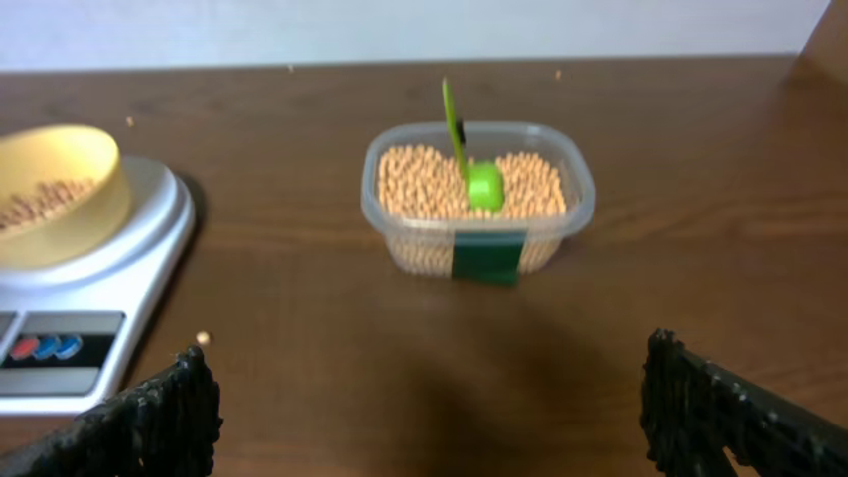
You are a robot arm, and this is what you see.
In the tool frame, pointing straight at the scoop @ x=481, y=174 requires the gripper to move down.
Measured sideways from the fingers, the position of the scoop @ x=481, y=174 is 1.8 inches to the right.
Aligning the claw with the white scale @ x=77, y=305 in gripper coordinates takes 9.2 inches to the left and 3.6 inches down.
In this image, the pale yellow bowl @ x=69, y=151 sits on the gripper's left.
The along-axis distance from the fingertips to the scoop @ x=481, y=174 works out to 9.7 inches.
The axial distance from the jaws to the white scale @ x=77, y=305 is 6.7 inches.
